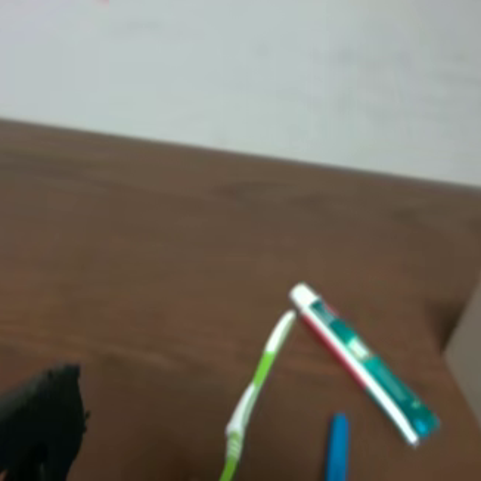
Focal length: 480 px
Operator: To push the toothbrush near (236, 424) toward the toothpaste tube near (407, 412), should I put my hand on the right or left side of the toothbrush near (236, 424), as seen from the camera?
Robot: left
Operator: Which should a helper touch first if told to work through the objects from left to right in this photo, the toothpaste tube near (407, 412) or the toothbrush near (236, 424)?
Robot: the toothbrush
